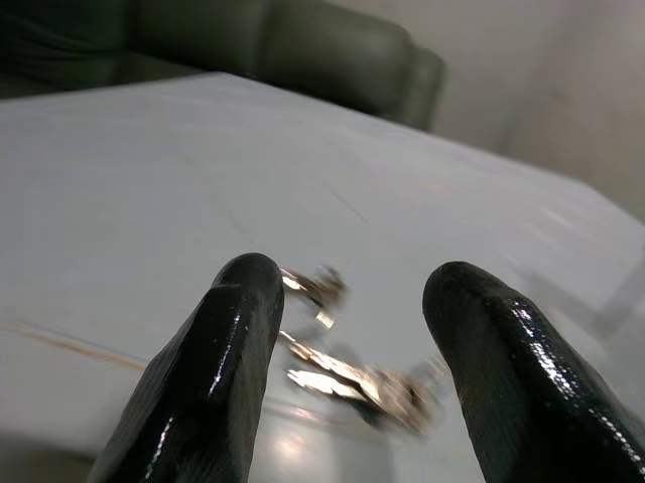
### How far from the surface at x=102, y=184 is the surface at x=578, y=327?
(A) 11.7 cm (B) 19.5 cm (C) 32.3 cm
C

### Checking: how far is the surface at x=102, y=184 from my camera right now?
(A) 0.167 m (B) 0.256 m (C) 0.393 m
B

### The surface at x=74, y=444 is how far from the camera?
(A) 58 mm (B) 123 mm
B

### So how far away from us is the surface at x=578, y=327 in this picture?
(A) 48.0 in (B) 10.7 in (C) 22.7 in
B

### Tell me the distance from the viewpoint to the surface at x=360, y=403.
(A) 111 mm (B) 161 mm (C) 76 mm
B

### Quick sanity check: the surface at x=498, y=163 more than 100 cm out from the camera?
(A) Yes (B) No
B

